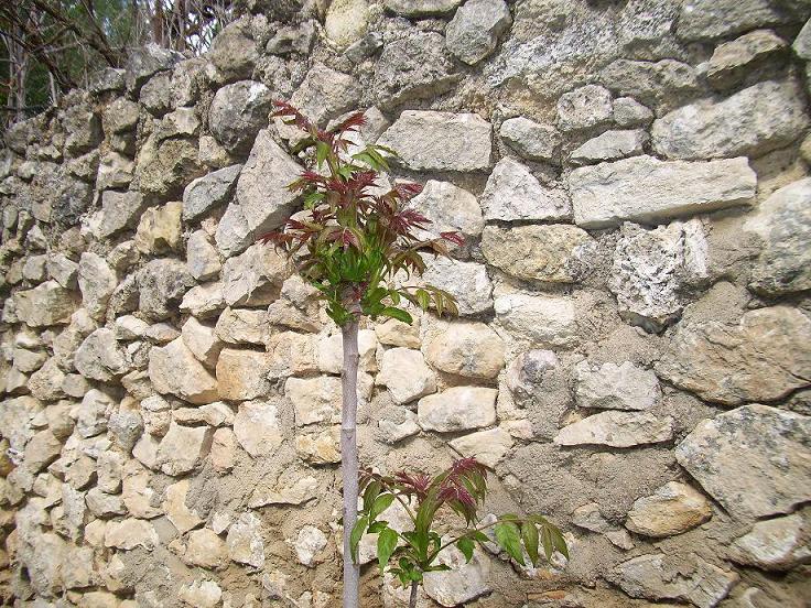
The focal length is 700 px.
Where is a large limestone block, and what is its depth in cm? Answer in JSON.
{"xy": [657, 190], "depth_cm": 141.3}
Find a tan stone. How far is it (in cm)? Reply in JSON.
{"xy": [669, 511], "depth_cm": 137.3}
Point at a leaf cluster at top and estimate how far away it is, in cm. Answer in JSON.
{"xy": [357, 227], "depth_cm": 125.7}
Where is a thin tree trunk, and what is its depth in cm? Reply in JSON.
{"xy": [349, 457], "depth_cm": 134.8}
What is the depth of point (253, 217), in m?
1.900
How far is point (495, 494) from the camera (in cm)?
154.2
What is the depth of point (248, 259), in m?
1.922
